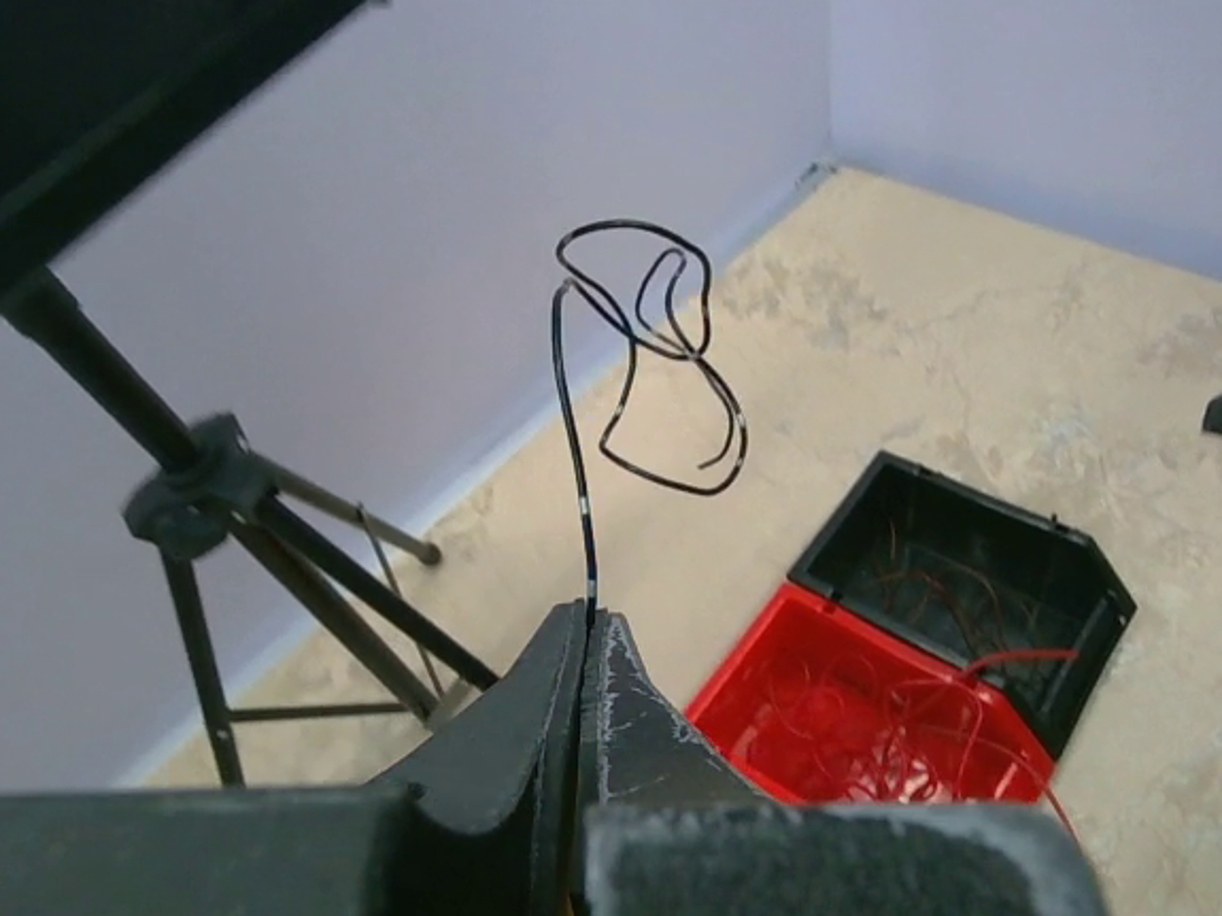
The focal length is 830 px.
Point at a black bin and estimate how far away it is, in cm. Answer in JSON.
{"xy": [953, 568], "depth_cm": 57.9}
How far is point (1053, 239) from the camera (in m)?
0.768
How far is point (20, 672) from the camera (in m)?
0.549
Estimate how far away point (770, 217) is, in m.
0.880
